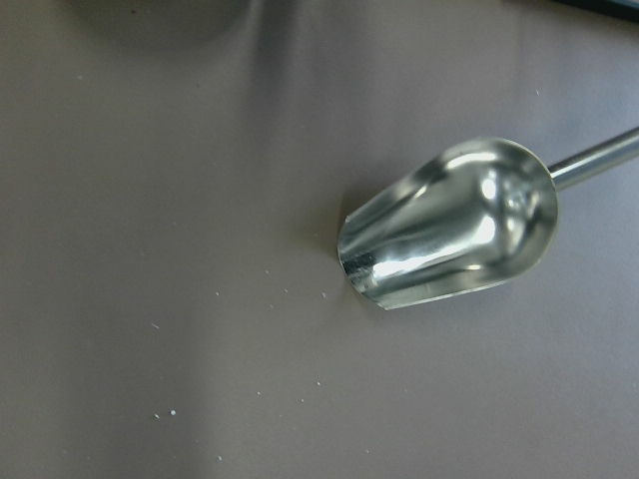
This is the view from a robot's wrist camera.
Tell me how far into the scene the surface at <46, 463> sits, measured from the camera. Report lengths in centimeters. Roughly 30.6 cm.
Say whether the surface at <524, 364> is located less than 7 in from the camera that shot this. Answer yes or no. No.
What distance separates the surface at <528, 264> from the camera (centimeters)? Roughly 30.9 cm.
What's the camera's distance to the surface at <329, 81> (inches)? Roughly 13.1 in.
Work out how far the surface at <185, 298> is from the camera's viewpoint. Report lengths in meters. Roughly 0.318 m.
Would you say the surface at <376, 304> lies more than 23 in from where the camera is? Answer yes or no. No.
